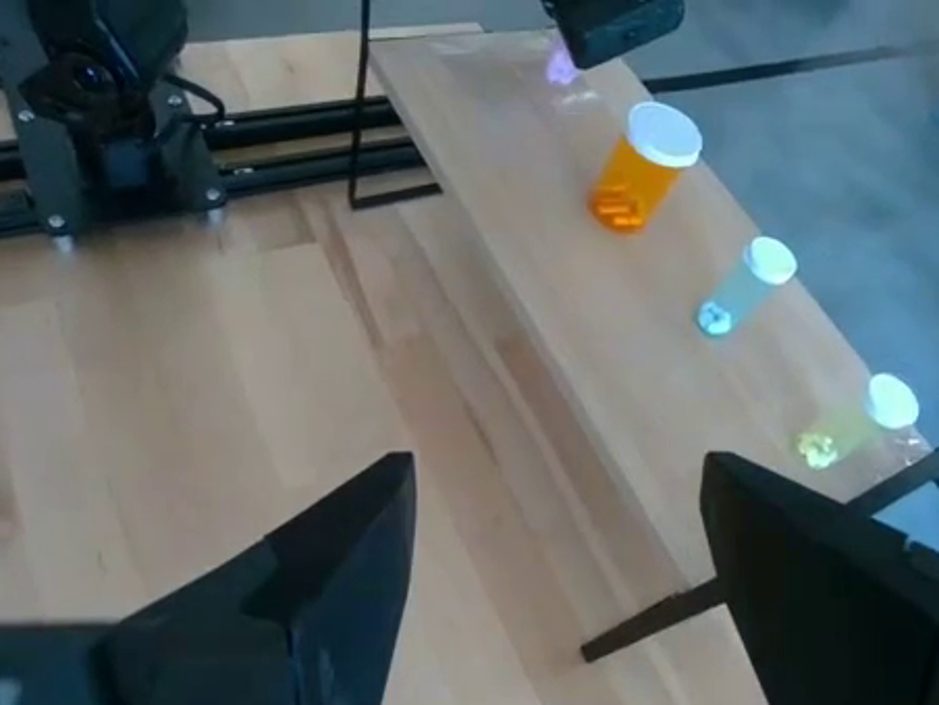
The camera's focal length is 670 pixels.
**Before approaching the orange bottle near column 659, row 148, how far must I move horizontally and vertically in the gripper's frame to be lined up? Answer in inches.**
3.3 in to the right / 1.6 in up.

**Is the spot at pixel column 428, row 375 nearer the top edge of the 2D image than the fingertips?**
Yes.

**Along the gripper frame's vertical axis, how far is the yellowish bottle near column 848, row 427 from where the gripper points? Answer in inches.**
3.6 in down.

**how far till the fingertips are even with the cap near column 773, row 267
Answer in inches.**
10.0 in.

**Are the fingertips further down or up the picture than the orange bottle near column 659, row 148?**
Down.

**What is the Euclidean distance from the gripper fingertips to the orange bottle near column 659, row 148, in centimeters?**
30.9 cm.

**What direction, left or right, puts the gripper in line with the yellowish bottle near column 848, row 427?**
Right.

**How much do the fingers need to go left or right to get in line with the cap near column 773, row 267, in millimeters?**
141 mm to the right.

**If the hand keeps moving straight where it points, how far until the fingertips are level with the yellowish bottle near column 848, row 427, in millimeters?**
216 mm.

